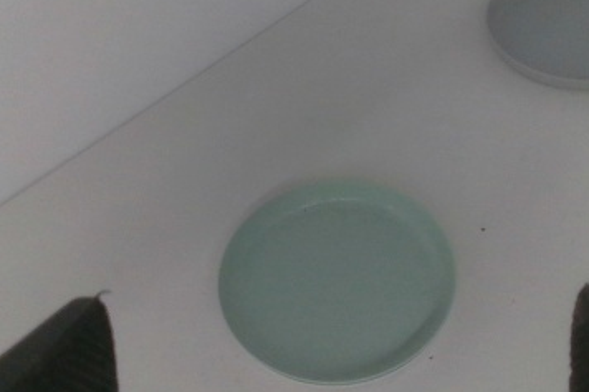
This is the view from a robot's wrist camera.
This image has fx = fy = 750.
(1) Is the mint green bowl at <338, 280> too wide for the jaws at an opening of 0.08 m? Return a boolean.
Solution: true
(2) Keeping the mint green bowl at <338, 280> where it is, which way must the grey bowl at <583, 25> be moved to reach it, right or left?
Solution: left
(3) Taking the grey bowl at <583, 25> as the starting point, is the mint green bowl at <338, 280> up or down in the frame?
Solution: down
